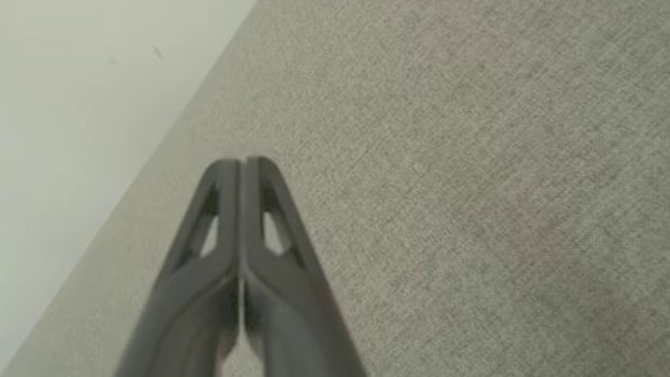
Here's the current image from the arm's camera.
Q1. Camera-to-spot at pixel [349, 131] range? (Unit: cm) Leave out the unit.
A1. 29.5

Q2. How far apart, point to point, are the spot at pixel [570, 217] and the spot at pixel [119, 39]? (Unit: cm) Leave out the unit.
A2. 54.2

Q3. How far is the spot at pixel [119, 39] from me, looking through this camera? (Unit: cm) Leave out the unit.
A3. 61.0

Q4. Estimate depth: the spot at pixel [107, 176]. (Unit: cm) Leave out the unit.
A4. 68.6

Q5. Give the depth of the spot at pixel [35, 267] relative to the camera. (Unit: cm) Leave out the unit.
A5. 72.6

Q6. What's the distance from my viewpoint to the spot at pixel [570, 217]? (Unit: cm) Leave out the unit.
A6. 18.7

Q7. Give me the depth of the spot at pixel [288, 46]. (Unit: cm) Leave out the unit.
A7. 40.6

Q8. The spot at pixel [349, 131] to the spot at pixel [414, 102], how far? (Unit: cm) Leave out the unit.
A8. 4.2

